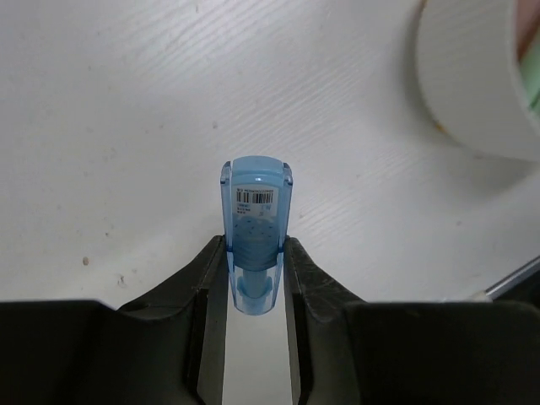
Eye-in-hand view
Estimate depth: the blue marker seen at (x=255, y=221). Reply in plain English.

The distance from the camera to the blue marker seen at (x=255, y=221) is 123 millimeters.

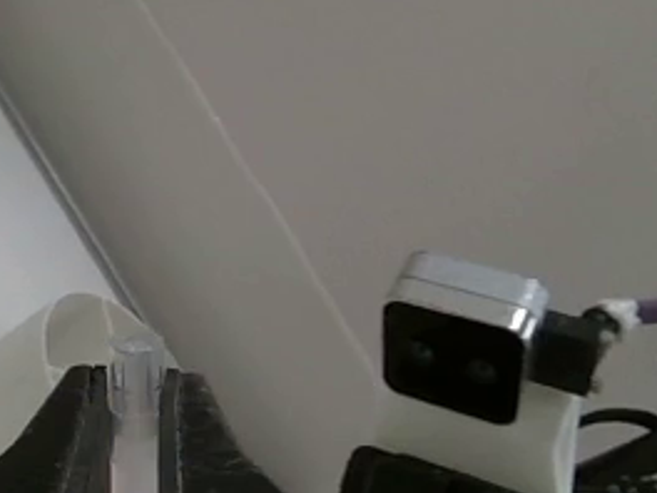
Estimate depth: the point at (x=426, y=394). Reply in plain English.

The distance from the camera to the point at (x=426, y=394) is 289 millimeters.

